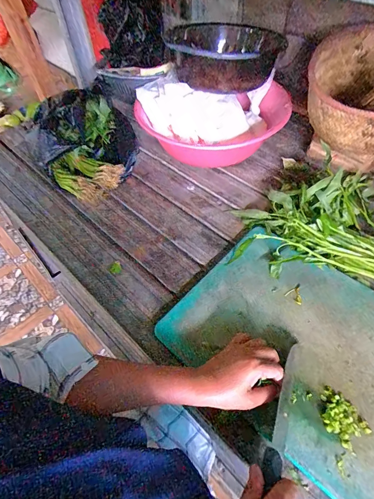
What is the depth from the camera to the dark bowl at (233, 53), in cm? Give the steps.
Edges: (165, 45), (287, 45)
Physical size across the view: about 31.2 cm
Apparent size = 287 - 165 = 122 px
Focal length: about 310 px
Distance from the camera = focal length * physical size / apparent size = 310 * 31.2 / 122 = 79.3 cm
